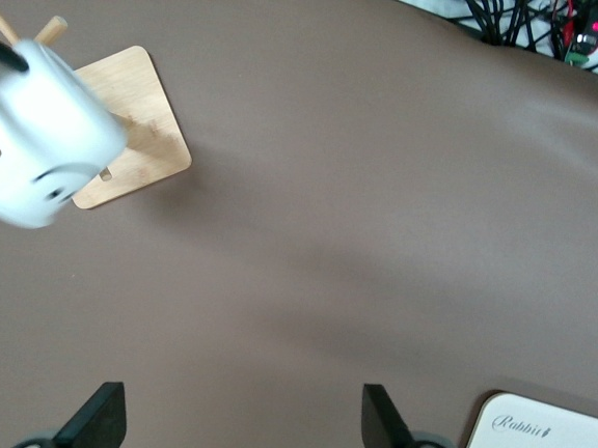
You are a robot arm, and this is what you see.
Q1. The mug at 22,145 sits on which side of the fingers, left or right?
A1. Left

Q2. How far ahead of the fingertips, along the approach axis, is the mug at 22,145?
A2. 3.1 inches

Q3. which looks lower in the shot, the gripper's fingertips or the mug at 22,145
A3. The gripper's fingertips

